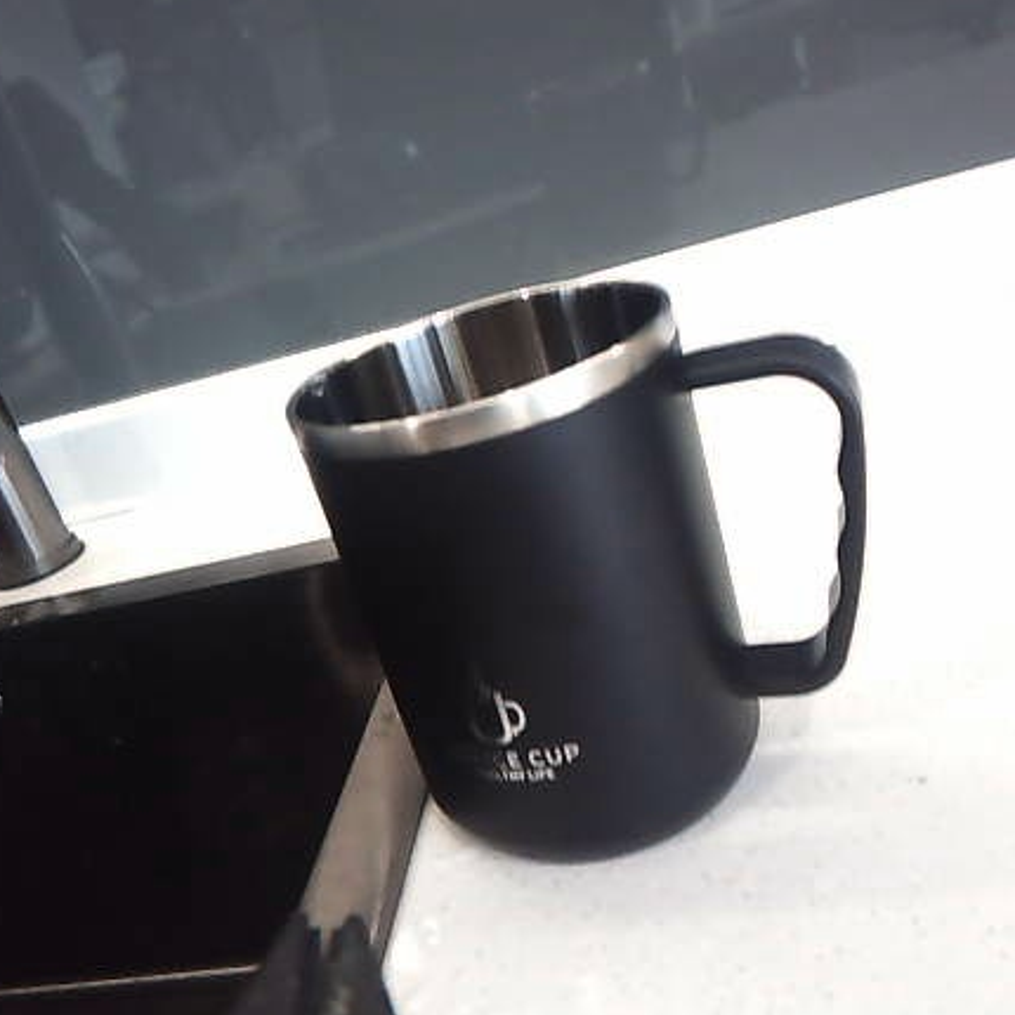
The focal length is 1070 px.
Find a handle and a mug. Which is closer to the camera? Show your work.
Handle: pixel (782, 666), depth ≈ 23.2 cm
Mug: pixel (503, 459), depth ≈ 19.4 cm
Depths: 19.4 < 23.2
Answer: mug
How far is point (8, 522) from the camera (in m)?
0.517
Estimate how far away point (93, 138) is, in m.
0.521
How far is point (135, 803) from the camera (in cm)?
49.1
